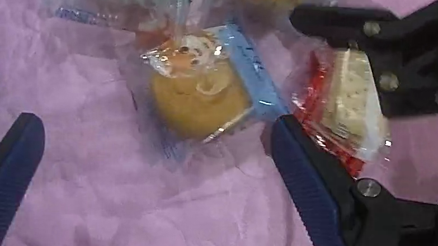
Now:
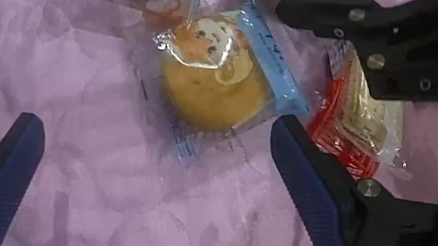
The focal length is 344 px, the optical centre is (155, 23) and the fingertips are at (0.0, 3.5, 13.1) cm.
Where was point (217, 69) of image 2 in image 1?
[198, 81]
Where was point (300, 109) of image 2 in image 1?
[280, 113]
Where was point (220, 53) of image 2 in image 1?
[201, 66]
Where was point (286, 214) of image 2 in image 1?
[277, 214]
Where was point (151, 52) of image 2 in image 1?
[141, 68]
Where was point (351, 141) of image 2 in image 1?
[330, 140]
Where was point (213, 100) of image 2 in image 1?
[197, 109]
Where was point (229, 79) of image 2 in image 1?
[210, 89]
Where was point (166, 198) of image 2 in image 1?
[161, 201]
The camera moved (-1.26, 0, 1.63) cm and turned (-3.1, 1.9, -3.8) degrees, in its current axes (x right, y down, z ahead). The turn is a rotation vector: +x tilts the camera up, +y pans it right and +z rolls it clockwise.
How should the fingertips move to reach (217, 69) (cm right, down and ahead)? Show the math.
Match in image 1: (198, 81)
Lens distortion: small
Corrected for the turn = (198, 81) rotated by (3.1, -1.9, 3.8) degrees = (183, 64)
Shift in x = 183 − 217 = -34 px
Pixels from centre = 183 − 155 = 28 px
Depth = (focal length × move right − pixels from centre × move ahead) / shift = (344 × (-1.26) − 28 × 1.63) / (-34) = (-433.44 − 45.64) / (-34) = -479.08 / (-34) = 14.1 cm
Right of the camera = (x − centre x) × depth / focal length = (217 − 155) × 14.1 / 344 = 2.5 cm
Down from the camera = (y − centre y) × depth / focal length = (69 − 23) × 14.1 / 344 = 1.9 cm
From the fingertips = (right, down, depth) − fingertips = (2.5, 1.9, 14.1) − (0.0, 3.5, 13.1) = (2.5, -1.6, 1.0) cm
Between the fingers? maybe
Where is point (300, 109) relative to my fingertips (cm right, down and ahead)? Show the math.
Match in image 1: (280, 113)
Lens distortion: significant, but it mostly cancels in the depth
Corrected for the turn = (280, 113) rotated by (3.1, -1.9, 3.8) degrees = (260, 100)
Shift in x = 260 − 300 = -40 px
Pixels from centre = 260 − 155 = 105 px
Depth = (focal length × move right − pixels from centre × move ahead) / shift = (344 × (-1.26) − 105 × 1.63) / (-40) = (-433.44 − 171.15) / (-40) = -604.59 / (-40) = 15.1 cm
Right of the camera ≈ 6.9 cm
Down from the camera ≈ 4.1 cm
From the fingertips = (right, down, depth) − fingertips = (6.9, 4.1, 15.1) − (0.0, 3.5, 13.1) = (6.9, 0.6, 2.0) cm
Between the fingers? no
